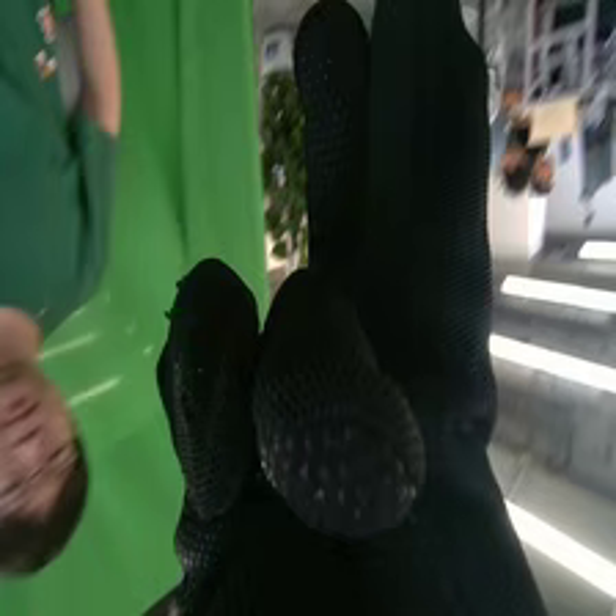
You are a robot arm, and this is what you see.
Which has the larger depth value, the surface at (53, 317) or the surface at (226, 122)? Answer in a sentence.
Between the surface at (53, 317) and the surface at (226, 122), the greater distance from the camera belongs to the surface at (226, 122).
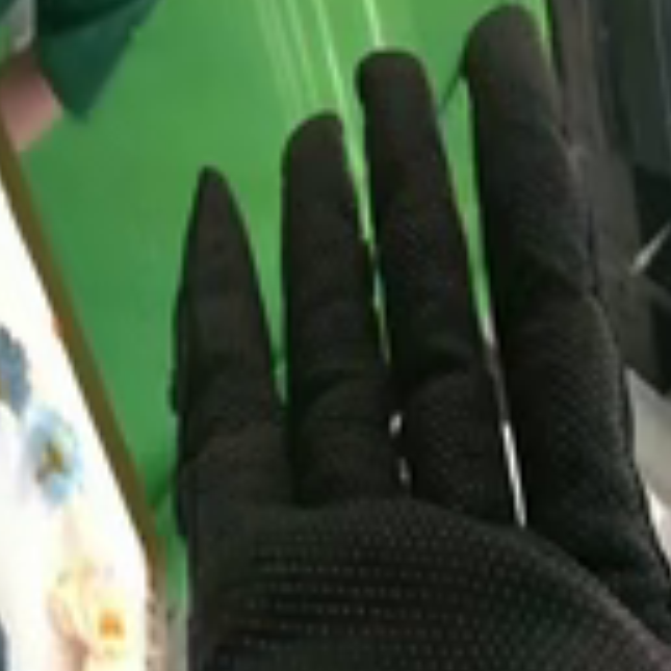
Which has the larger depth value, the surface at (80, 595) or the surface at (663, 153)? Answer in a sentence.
Between the surface at (80, 595) and the surface at (663, 153), the greater distance from the camera belongs to the surface at (663, 153).
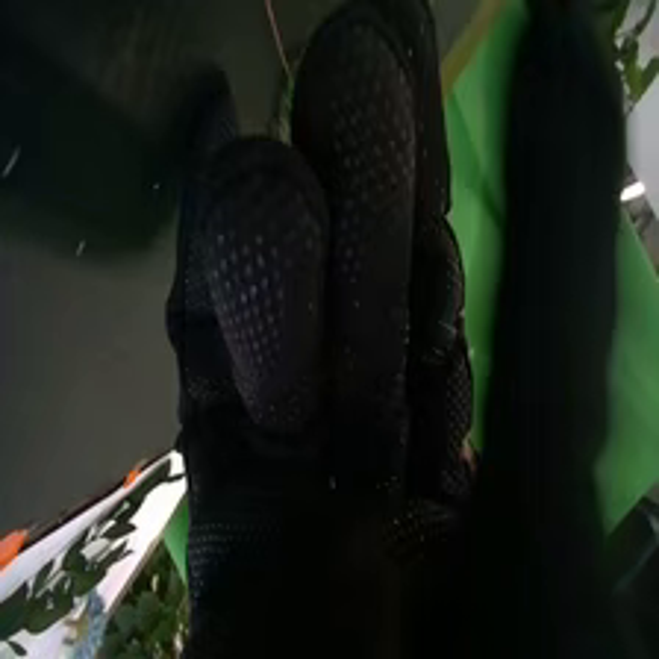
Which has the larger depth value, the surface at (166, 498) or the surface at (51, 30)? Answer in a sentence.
Between the surface at (166, 498) and the surface at (51, 30), the greater distance from the camera belongs to the surface at (166, 498).
